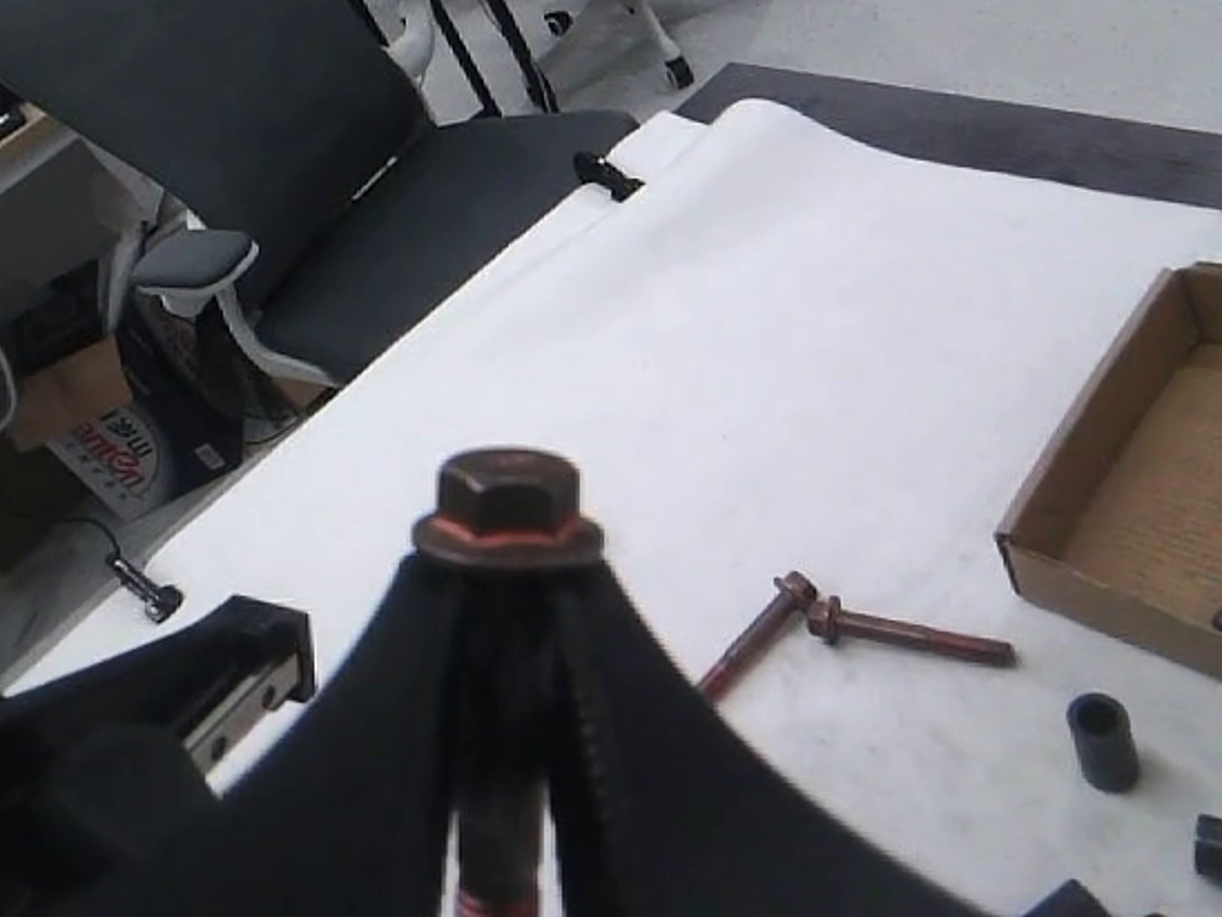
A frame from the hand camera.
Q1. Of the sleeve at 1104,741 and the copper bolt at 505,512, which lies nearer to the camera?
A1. The copper bolt

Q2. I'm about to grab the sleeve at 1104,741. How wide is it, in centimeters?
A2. 1.8 cm

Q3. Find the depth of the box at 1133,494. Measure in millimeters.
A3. 430 mm

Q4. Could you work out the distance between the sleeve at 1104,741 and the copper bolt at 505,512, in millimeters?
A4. 322 mm

